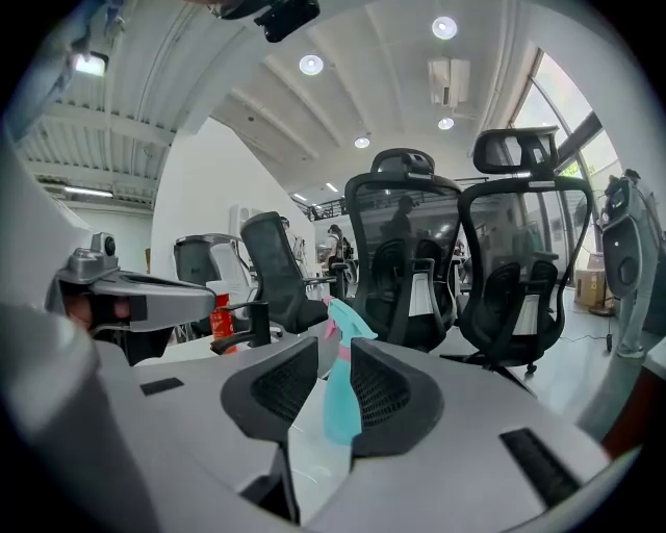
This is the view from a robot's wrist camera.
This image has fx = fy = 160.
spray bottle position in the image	(341, 401)
